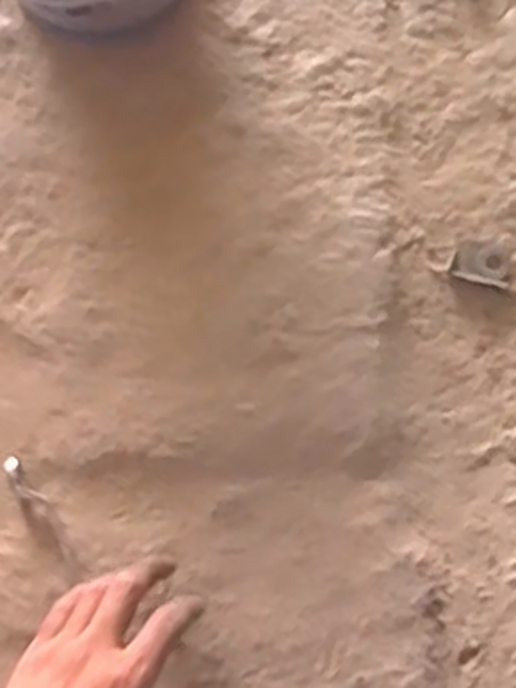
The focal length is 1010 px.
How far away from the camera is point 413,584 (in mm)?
664

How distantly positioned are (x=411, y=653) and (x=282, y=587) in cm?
9.1

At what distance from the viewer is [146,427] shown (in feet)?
2.301

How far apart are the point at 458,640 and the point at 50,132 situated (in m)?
0.467

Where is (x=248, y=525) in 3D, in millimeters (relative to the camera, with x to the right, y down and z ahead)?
(-6, 117, 681)

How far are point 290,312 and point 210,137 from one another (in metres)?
0.153

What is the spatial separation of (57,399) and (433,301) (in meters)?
0.273

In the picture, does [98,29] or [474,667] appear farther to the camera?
[98,29]

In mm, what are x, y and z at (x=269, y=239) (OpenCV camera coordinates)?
(8, -76, 724)

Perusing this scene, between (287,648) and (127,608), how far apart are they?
117 millimetres

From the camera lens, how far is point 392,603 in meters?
0.663

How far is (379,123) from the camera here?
2.457ft

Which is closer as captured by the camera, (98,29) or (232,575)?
(232,575)

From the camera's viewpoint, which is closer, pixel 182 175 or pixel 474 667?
pixel 474 667

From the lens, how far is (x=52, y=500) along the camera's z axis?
70.0cm

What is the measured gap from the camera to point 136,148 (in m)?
0.759

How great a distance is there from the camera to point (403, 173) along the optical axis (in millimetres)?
739

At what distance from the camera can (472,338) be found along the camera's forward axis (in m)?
0.713

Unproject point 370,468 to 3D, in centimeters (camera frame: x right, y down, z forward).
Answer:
(7.6, 8.2, 68.3)

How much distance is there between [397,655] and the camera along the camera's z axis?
655 millimetres

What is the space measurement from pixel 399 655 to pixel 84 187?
393mm
